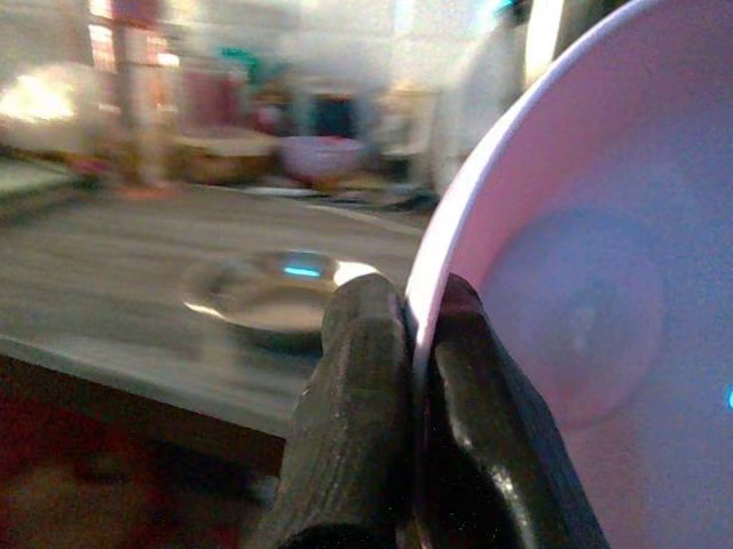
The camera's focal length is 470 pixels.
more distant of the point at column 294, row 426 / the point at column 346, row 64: The point at column 346, row 64.
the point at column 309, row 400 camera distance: 6.2 cm.
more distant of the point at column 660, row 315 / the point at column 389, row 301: The point at column 660, row 315.
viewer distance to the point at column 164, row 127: 61.9 cm.
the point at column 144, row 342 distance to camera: 30.8 cm.
